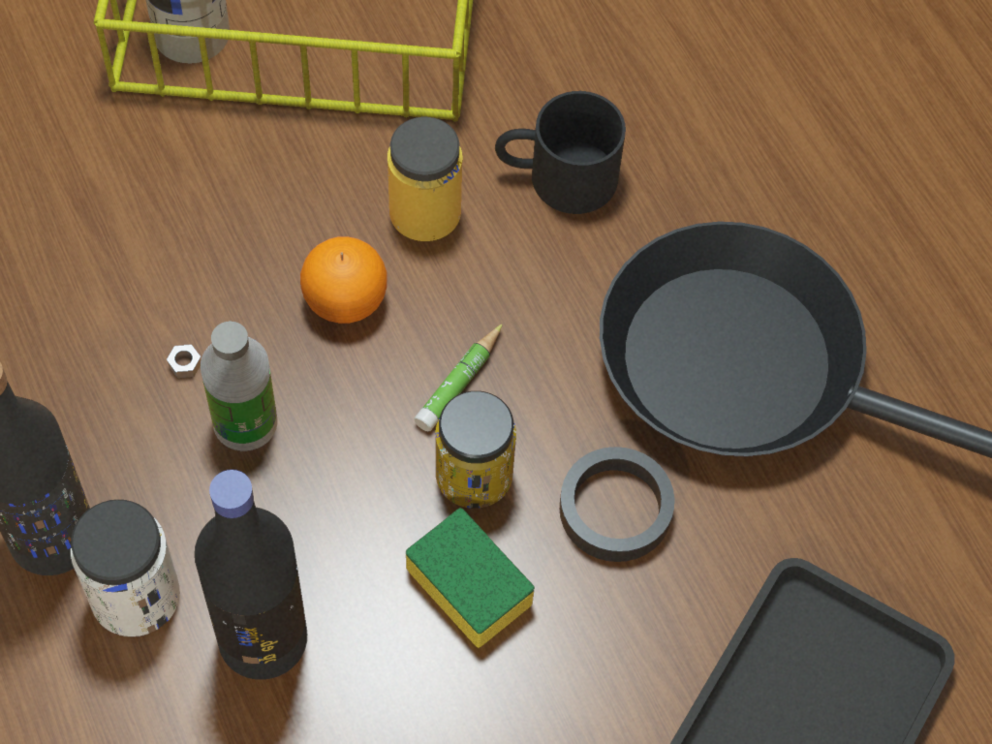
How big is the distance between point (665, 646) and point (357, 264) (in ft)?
1.415

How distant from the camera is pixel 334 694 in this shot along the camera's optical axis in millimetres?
1643

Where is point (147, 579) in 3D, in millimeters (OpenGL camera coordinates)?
(-278, -166, -1571)

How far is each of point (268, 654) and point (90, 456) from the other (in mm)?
272

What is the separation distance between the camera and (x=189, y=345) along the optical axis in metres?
1.778

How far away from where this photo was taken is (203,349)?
1.792 meters

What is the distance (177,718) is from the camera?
5.346 ft

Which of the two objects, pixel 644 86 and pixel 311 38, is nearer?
pixel 311 38

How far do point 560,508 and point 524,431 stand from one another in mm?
86

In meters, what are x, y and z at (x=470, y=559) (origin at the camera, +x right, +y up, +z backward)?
(-0.022, -0.158, -1.661)

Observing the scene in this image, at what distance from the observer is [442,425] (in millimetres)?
1646

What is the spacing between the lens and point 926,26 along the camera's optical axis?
1.988m

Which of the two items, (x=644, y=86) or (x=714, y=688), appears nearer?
(x=714, y=688)

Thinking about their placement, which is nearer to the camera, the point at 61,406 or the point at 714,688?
the point at 714,688

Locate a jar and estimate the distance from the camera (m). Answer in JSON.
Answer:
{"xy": [125, 568], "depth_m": 1.555}

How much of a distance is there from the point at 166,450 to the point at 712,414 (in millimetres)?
489

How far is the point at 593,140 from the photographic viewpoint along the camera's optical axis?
6.222 feet

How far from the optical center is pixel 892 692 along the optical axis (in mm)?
1655
